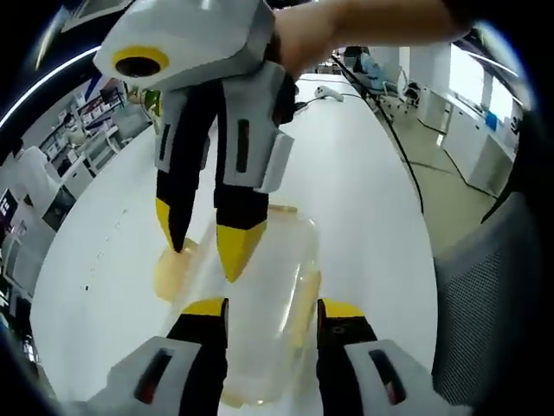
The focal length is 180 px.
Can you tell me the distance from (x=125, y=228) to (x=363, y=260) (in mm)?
437

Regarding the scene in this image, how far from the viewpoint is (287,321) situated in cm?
17.1

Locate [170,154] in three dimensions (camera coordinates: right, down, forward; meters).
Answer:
(-0.069, -0.040, 0.104)

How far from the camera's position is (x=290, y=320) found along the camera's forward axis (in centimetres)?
17.2

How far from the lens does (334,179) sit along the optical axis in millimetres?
302

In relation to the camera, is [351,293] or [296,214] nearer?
[351,293]

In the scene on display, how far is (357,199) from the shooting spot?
268 millimetres

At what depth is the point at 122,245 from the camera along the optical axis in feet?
0.86

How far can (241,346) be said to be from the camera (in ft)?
0.51

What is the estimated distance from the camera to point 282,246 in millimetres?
232

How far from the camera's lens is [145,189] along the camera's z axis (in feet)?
1.20

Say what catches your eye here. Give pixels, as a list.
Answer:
- clear plastic food container (260, 295)

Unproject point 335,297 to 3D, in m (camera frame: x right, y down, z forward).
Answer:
(0.067, 0.092, 0.181)

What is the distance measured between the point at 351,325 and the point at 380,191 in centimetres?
26.5

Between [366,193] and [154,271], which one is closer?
[154,271]

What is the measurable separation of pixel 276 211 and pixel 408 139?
279.7 centimetres

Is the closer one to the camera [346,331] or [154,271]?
[346,331]

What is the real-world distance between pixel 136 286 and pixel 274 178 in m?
0.28
